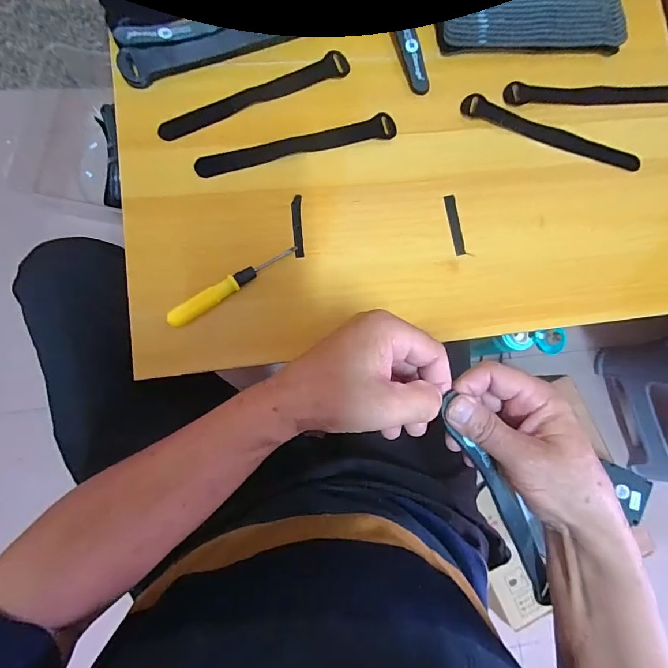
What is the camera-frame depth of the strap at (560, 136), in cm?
41.2
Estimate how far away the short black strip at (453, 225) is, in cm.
39.4
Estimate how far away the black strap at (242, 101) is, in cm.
38.9
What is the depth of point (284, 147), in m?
0.38
